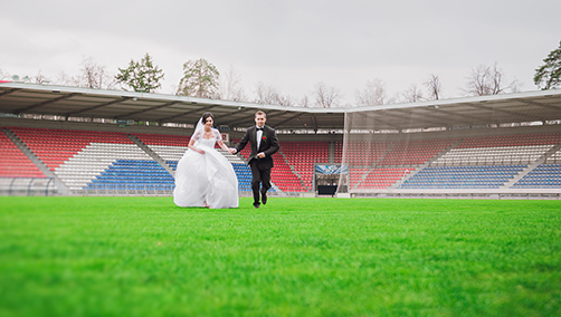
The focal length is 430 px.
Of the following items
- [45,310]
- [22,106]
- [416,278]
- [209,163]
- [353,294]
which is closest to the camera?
[45,310]

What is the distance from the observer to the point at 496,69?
161 feet

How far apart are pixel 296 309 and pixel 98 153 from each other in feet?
85.5

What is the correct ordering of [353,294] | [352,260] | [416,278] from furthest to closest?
[352,260], [416,278], [353,294]

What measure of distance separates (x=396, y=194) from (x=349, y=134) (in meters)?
5.56

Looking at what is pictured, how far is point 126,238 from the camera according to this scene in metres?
3.86

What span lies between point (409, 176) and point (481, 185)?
4568 millimetres

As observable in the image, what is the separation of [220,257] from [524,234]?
4354 mm

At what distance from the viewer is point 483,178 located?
3105cm

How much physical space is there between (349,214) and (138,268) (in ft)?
22.8

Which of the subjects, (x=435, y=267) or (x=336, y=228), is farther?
(x=336, y=228)

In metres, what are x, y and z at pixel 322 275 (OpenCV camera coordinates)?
(0.26, 0.76, 2.90)

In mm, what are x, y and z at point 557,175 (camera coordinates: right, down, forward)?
(17858, 1027, 29768)

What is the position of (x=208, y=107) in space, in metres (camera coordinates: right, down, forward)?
(-4.86, -3.41, 28.02)

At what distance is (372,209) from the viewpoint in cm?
1182

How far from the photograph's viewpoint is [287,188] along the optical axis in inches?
1333

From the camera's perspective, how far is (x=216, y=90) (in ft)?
161

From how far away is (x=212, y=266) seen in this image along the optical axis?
294cm

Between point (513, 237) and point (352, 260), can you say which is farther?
point (513, 237)

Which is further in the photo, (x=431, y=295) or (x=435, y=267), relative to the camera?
(x=435, y=267)

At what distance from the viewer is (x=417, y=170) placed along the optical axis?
1290 inches

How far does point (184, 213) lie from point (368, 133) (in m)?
23.0

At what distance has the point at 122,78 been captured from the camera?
47867mm
